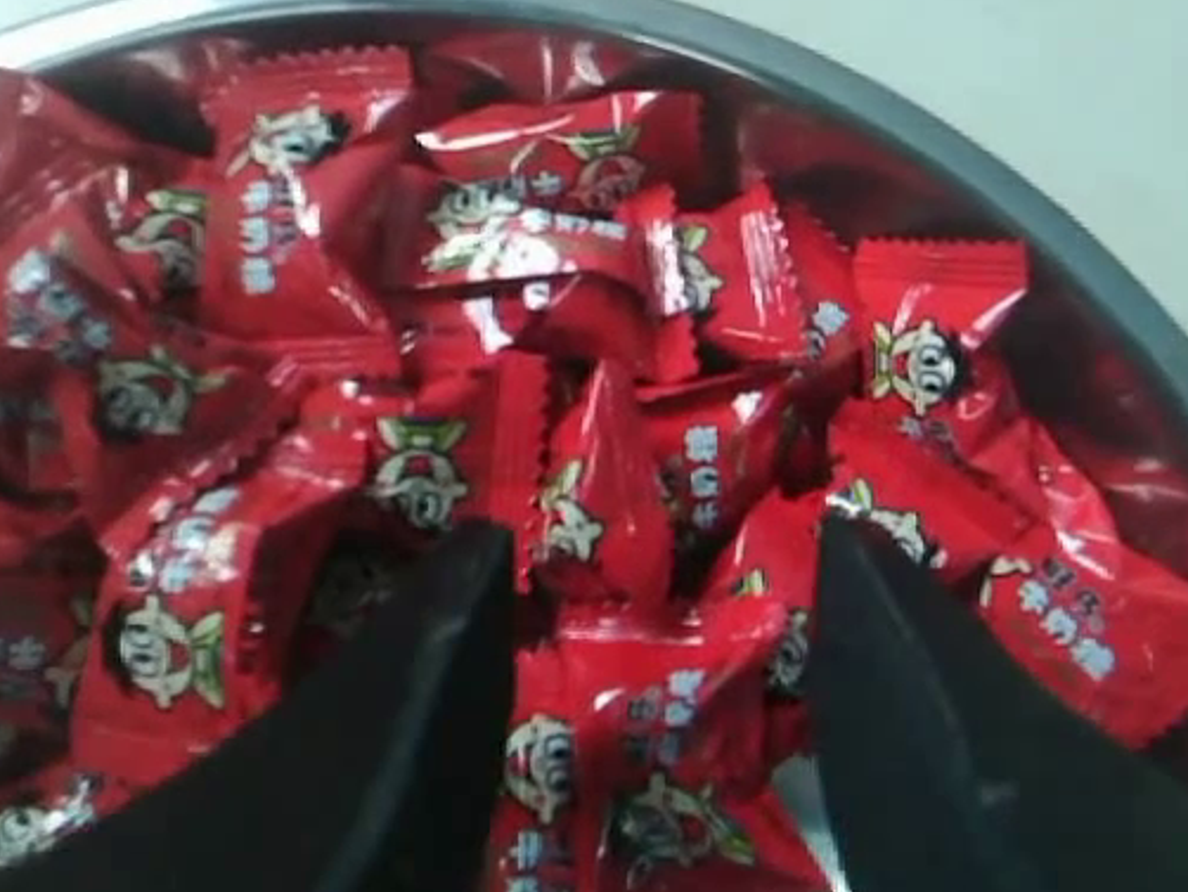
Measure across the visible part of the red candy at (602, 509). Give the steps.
True size ≈ 3.0 cm
Edge pixels: (594, 599), (617, 366)
Size in pixels = √((617 - 594)² + (599 - 366)²) = 234 px
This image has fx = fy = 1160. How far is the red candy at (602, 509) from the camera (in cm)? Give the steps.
Distance = focal length × true size / size in pixels = 1160 × 3.0 / 234 = 14.9 cm
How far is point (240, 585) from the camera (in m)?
0.13
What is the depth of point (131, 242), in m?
0.15
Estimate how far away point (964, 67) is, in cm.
21.3
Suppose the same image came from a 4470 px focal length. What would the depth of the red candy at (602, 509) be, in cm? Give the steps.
Distance = focal length × true size / size in pixels = 4470 × 3.0 / 234 = 57.3 cm
